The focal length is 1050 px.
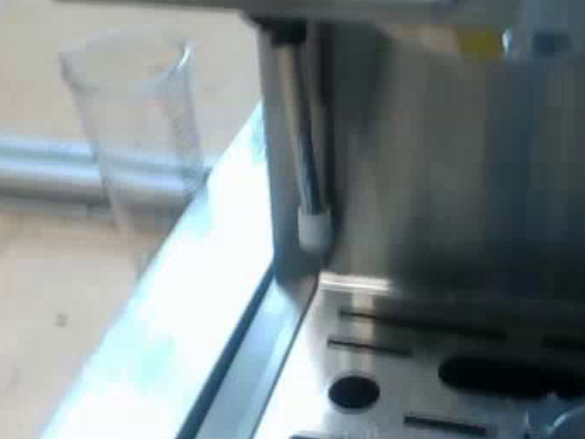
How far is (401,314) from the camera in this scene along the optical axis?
1.320 feet

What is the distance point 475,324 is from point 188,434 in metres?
0.114

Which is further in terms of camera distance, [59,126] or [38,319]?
[59,126]

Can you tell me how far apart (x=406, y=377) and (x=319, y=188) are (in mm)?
78

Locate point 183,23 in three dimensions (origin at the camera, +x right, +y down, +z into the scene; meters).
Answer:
(-0.074, -0.134, 0.747)

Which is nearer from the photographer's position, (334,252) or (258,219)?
(334,252)

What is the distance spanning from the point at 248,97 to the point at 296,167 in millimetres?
273

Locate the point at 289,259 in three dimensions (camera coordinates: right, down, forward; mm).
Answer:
(-1, 16, 427)

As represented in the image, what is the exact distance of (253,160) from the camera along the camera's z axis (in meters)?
0.510

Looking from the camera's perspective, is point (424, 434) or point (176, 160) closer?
point (424, 434)

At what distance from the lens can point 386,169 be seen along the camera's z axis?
383 millimetres

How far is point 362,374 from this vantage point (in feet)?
1.248

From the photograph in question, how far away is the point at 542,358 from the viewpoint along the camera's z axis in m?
0.375

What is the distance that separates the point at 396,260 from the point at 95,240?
21.1 centimetres

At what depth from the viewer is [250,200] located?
0.484 m

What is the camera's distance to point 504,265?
39.1 centimetres

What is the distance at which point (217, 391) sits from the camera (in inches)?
15.62

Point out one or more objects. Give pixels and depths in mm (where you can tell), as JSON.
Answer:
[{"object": "steam wand", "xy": [293, 117], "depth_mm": 376}, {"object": "measuring glass", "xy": [135, 135]}]
